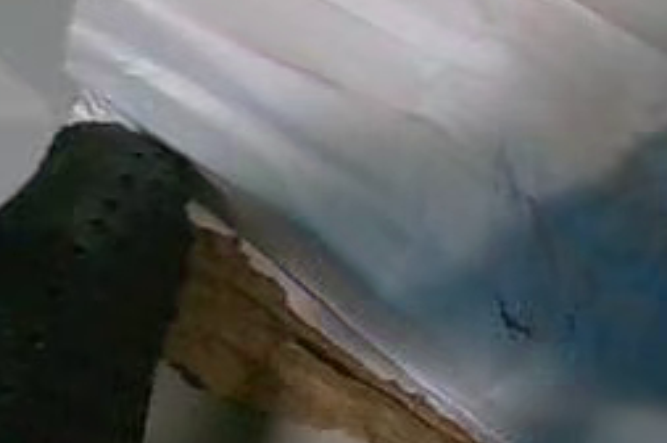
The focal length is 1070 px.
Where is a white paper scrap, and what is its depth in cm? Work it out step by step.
Pixel: (354, 90)
Opposite edges: (420, 393), (666, 53)
Size in pixels = sqrt((666 - 420)**2 + (393 - 53)**2) = 420 px
Actual size ~ 4.0 cm
Distance = focal length * actual size / size in pixels = 1070 * 4.0 / 420 = 10.2 cm
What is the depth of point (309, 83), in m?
0.094
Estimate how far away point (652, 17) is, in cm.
10.7
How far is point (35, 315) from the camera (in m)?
0.070
